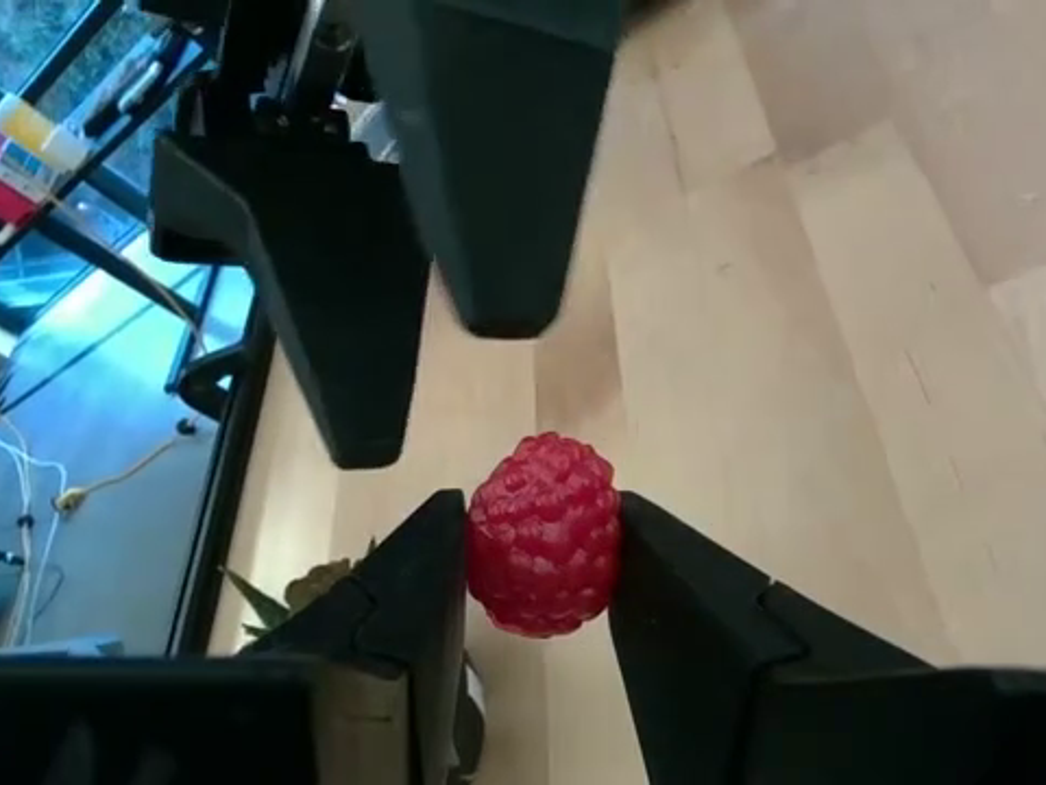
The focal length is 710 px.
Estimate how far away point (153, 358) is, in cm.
290.4
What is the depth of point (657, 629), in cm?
8.0
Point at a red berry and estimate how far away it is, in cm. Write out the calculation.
Pixel: (543, 509)
Endpoints: (543, 435), (543, 635)
Span in pixels = 635 - 435 = 200 px
Actual span: about 2.9 cm
Depth = focal length * actual span / span in pixels = 710 * 2.9 / 200 = 10.3 cm
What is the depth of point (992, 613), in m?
0.203
